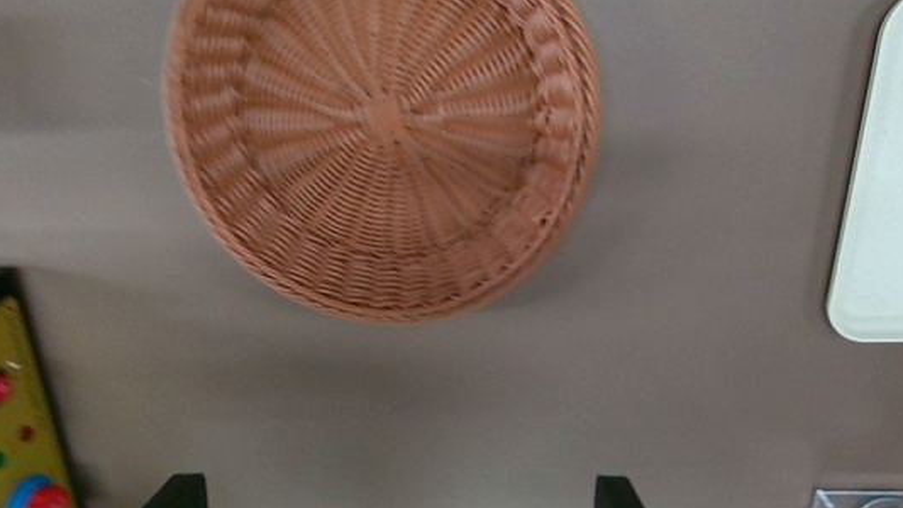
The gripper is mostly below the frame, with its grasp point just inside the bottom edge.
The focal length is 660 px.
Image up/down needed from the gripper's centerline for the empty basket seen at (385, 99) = up
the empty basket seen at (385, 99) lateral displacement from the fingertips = 1.4 inches left
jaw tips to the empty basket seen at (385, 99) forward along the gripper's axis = 13.3 inches
